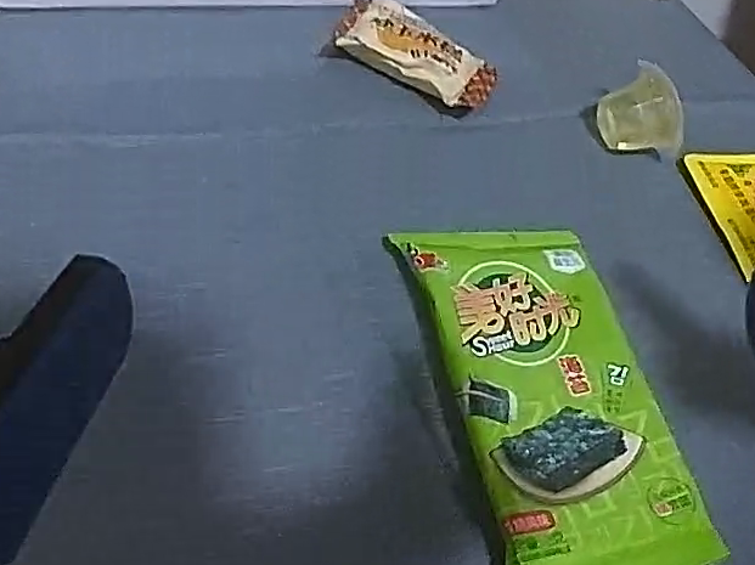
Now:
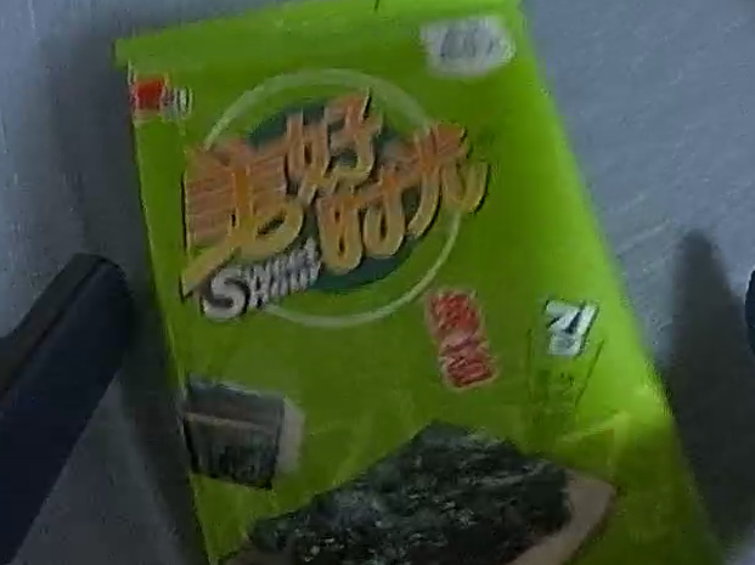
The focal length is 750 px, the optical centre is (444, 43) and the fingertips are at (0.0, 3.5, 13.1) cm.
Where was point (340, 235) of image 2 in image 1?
[520, 330]
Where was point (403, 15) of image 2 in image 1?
[533, 244]
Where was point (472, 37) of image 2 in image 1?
[566, 257]
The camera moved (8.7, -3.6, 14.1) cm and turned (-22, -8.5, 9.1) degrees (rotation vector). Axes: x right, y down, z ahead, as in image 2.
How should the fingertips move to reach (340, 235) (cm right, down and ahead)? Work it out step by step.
Match in image 1: (520, 330)
Lens distortion: noticeable, but triangulation still works here
Without the rotation = (520, 330) rotated by (22, 8.5, -9.1) degrees = (648, 10)
Parallax in x = 648 - 340 = 308 px
Pixels from centre = 648 - 444 = 204 px
Depth = (focal length * move right - pixels from centre * move ahead) / parallax = (750 * 8.7 - 204 * 14.1) / 308 = (6525 - 2876.4) / 308 = 3648.6 / 308 = 11.8 cm
Right of the camera = (x - centre x) * depth / focal length = (340 - 444) * 11.8 / 750 = -1.6 cm
Down from the camera = (y - centre y) * depth / focal length = (235 - 43) * 11.8 / 750 = 3.0 cm
From the fingertips = (right, down, depth) - fingertips = (-1.6, 3.0, 11.8) - (0.0, 3.5, 13.1) = (-1.6, -0.5, -1.3) cm
Between the fingers? yes
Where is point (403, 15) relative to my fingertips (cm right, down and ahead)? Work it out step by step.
Match in image 1: (533, 244)
Lens distortion: small
Without the rotation = (533, 244) rotated by (22, 8.5, -9.1) degrees = (654, -73)
Parallax in x = 654 - 403 = 251 px
Pixels from centre = 654 - 444 = 210 px
Depth = (focal length * move right - pixels from centre * move ahead) / parallax = (750 * 8.7 - 210 * 14.1) / 251 = (6525 - 2961) / 251 = 3564 / 251 = 14.2 cm
Right of the camera = (x - centre x) * depth / focal length = (403 - 444) * 14.2 / 750 = -0.8 cm
Down from the camera = (y - centre y) * depth / focal length = (15 - 43) * 14.2 / 750 = -0.5 cm
From the fingertips = (right, down, depth) - fingertips = (-0.8, -0.5, 14.2) - (0.0, 3.5, 13.1) = (-0.8, -4.0, 1.1) cm
Between the fingers? no
